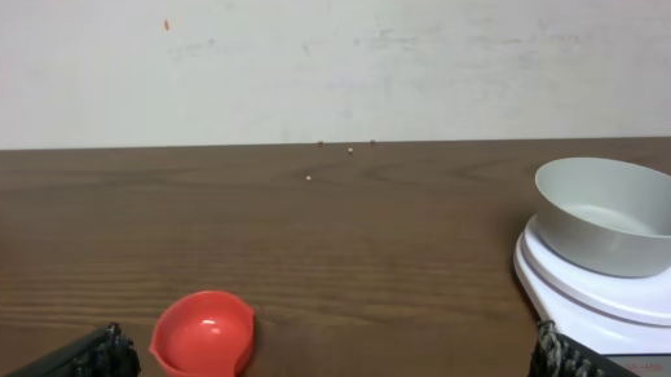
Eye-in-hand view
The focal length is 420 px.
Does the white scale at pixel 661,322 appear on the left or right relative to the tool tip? right
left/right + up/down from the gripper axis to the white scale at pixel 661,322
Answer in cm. 21.4 to the right, 11.6 down
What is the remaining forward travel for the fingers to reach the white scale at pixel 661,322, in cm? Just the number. 14.2
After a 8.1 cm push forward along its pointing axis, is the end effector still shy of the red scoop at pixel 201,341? yes
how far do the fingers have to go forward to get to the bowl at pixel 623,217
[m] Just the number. 0.247
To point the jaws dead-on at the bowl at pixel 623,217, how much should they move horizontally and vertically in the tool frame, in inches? 9.7 to the right, 3.7 down
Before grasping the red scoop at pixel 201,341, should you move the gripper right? no
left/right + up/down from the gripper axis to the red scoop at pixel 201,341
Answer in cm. 9.4 to the left, 13.9 down
